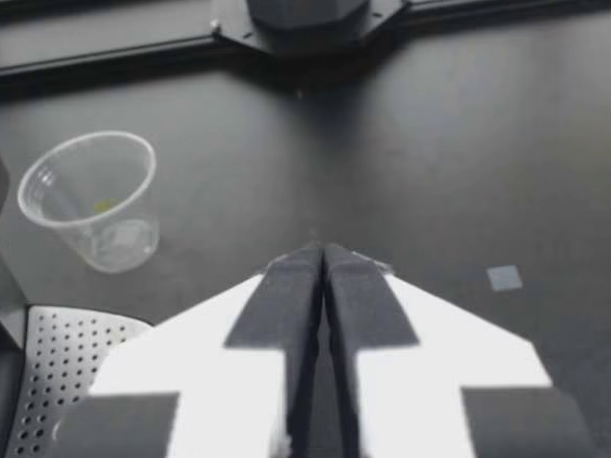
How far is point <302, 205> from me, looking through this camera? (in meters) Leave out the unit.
0.491
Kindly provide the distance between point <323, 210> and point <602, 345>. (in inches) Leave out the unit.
8.2
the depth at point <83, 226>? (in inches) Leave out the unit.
16.6
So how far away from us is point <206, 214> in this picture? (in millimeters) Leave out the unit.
499
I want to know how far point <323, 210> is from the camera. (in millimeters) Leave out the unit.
485
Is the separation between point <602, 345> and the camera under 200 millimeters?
No
